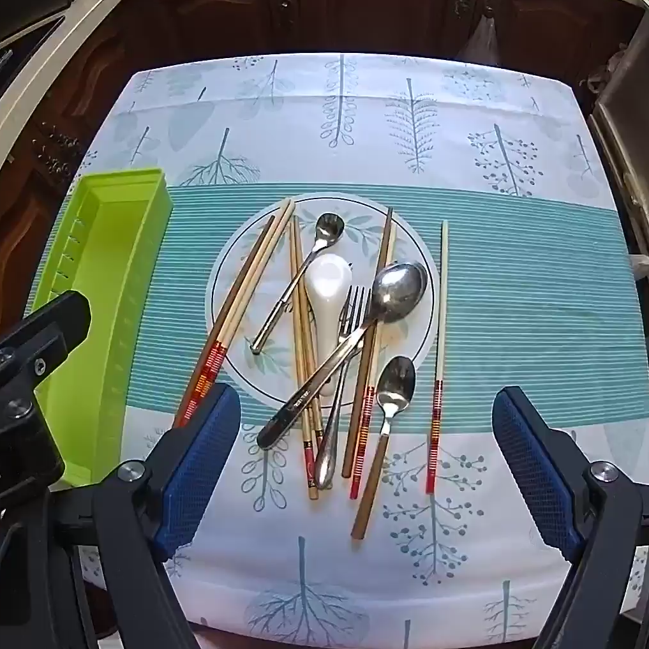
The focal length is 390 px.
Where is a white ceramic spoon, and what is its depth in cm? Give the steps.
Pixel: (327, 288)
Endpoints: (328, 253), (328, 357)
Apparent span = 357 − 253 = 104 px
Physical span ≈ 9.0 cm
Distance from the camera = focal length × physical span ÷ apparent span = 390 × 9.0 ÷ 104 = 33.8 cm
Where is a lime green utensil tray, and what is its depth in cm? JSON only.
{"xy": [109, 263], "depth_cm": 34.1}
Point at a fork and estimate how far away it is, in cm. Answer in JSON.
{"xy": [351, 320], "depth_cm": 32.4}
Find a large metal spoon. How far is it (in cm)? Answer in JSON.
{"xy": [399, 288], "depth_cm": 33.8}
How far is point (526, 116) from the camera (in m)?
0.43
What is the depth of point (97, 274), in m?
0.34
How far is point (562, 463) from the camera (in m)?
0.08
